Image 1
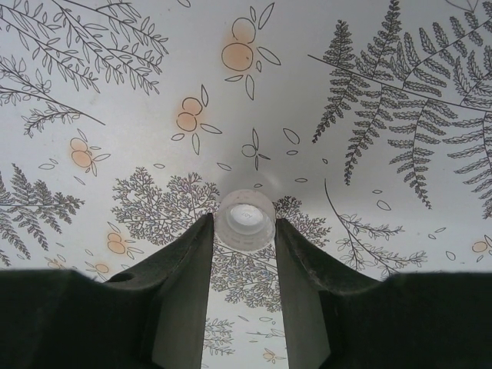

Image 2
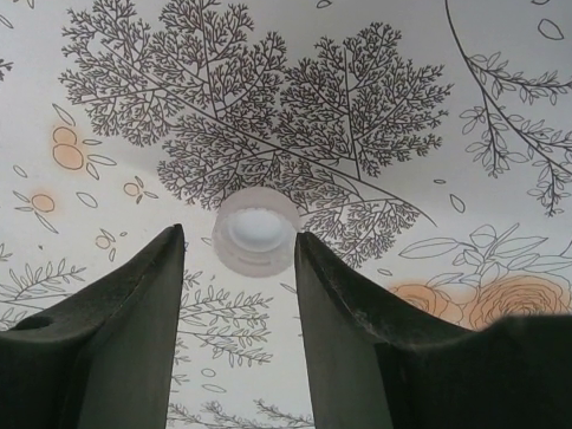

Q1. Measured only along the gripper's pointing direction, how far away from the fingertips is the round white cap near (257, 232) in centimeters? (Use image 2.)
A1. 0.8 cm

